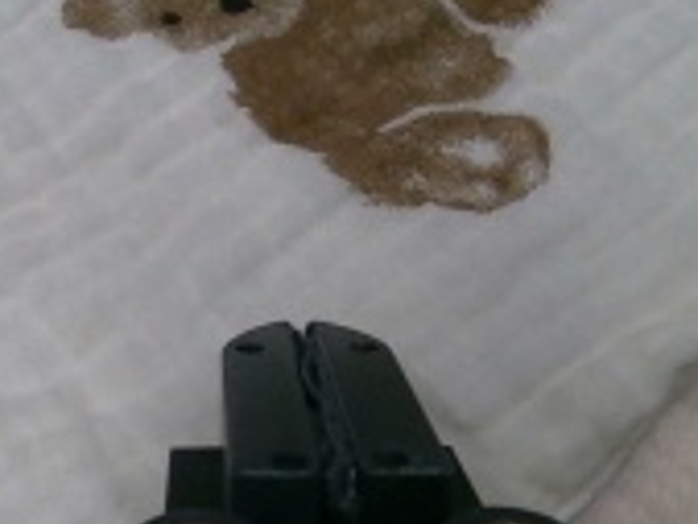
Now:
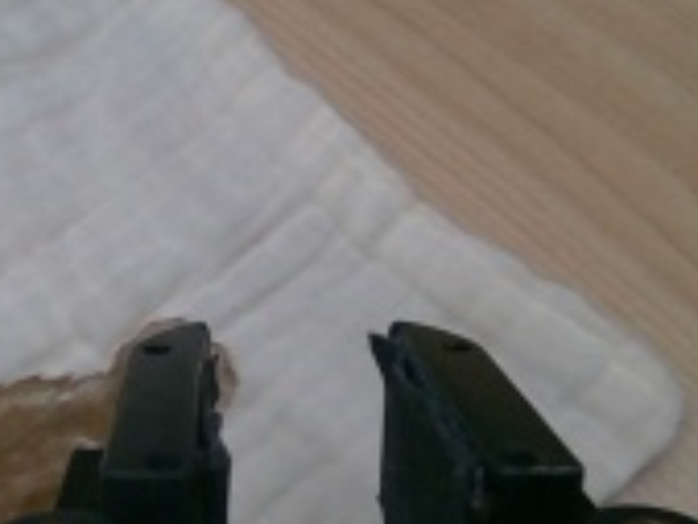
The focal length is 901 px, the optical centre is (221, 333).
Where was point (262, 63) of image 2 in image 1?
out of view
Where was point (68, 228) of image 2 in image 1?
out of view
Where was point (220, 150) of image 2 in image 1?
out of view
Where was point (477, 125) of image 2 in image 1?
out of view
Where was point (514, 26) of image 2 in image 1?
out of view
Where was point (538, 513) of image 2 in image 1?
on the gripper
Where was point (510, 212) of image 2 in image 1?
out of view
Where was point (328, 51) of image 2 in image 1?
out of view
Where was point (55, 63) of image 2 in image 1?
out of view
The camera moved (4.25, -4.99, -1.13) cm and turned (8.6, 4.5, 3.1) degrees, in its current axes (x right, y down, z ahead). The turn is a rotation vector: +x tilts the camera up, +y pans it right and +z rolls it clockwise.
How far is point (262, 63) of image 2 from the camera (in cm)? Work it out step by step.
In image 1: out of view, so can't triangulate
Depth ≈ 19.6 cm
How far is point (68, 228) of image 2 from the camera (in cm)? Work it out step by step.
In image 1: out of view, so can't triangulate
Depth ≈ 17.6 cm
